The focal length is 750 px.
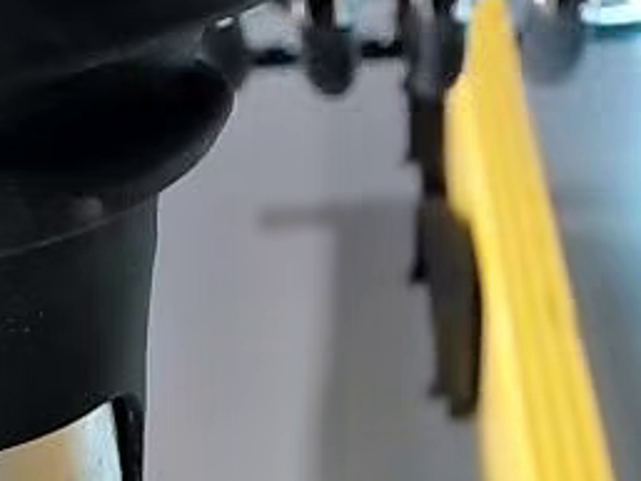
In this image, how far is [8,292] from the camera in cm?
6.4

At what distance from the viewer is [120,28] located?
0.183 feet

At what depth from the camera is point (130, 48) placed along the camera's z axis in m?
0.06

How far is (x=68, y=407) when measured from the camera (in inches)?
2.90

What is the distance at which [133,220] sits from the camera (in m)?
0.07

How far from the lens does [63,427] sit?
2.92 inches

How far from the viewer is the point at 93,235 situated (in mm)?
65
